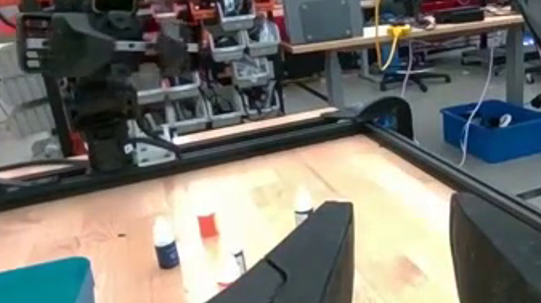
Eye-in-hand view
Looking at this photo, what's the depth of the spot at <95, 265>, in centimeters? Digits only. 53.6
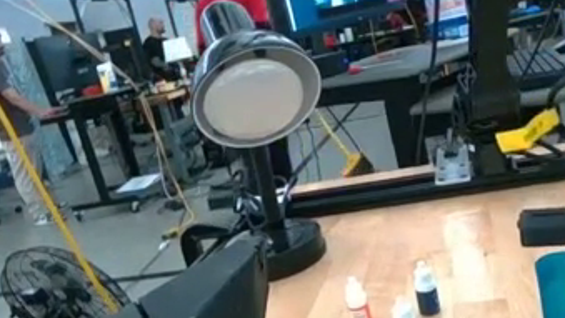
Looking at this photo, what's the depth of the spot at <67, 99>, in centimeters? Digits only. 393.9
